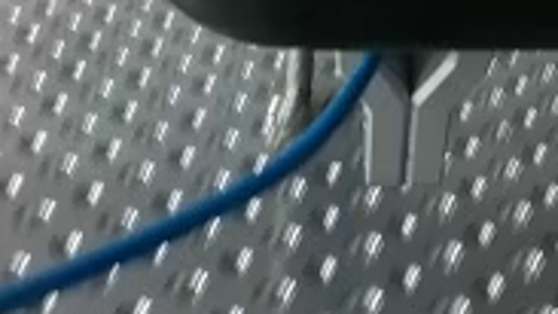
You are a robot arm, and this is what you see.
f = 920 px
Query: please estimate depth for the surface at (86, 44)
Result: 30.4 centimetres
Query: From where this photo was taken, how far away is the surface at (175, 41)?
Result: 30.8 centimetres
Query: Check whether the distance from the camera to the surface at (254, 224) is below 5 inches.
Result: Nope
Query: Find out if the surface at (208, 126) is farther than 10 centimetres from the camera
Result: Yep
